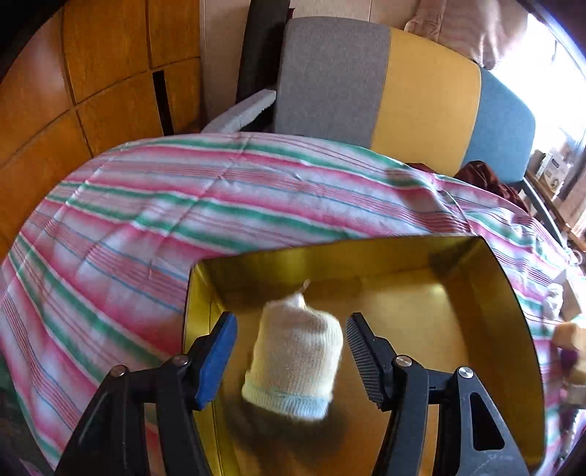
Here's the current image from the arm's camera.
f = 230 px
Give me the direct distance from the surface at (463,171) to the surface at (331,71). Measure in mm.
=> 539 millimeters.
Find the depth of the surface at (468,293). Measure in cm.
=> 18.8 centimeters.
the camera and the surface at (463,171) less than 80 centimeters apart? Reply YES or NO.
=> YES.
